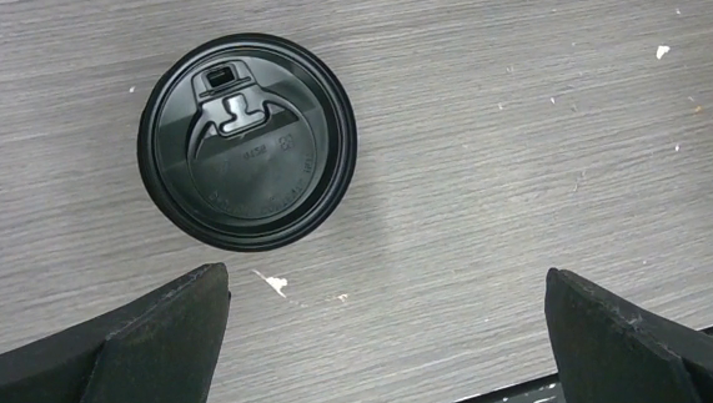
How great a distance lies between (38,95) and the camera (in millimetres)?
283

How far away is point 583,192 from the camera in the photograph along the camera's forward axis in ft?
1.088

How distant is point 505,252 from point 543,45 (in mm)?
128

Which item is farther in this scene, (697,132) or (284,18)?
(697,132)

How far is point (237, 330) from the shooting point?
12.06 inches

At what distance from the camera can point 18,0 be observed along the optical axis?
0.914 feet

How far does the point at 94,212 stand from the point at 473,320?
0.223m

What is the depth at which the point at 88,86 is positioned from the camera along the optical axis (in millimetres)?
286

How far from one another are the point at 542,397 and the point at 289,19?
278 millimetres

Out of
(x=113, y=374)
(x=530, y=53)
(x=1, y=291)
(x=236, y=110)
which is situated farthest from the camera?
(x=530, y=53)

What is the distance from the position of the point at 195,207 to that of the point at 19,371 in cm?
15.9

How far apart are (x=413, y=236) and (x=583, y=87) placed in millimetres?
141

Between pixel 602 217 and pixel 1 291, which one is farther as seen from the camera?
pixel 602 217

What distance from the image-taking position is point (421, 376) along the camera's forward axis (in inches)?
12.79

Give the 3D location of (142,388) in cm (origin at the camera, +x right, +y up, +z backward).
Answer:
(-4.0, -3.5, -10.2)

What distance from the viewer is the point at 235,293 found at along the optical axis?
304 mm

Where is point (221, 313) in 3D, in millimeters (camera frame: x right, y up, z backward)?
(-36, -31, -149)

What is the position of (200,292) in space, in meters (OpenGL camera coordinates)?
(-0.037, -0.022, -0.132)

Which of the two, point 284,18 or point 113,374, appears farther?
point 284,18

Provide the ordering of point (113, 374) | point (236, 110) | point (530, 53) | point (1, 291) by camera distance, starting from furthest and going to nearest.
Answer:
point (530, 53)
point (1, 291)
point (236, 110)
point (113, 374)

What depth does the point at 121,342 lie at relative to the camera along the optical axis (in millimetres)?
95

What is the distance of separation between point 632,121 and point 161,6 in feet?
0.934

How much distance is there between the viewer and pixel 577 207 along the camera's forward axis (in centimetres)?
33.2
